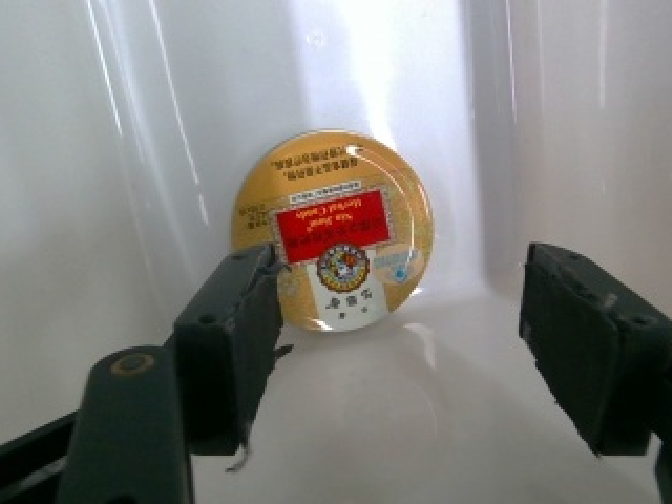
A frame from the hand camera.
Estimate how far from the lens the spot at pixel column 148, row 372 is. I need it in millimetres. The spot at pixel column 148, row 372 sits about 69 millimetres away.
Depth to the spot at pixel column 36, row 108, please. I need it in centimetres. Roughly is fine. Roughly 16 centimetres.
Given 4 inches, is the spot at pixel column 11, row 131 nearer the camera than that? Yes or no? No.
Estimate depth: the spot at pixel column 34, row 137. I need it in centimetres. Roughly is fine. About 16 centimetres from the camera.
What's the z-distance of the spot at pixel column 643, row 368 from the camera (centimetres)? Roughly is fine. Approximately 7 centimetres.
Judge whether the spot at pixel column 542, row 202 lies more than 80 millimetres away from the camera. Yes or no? Yes.
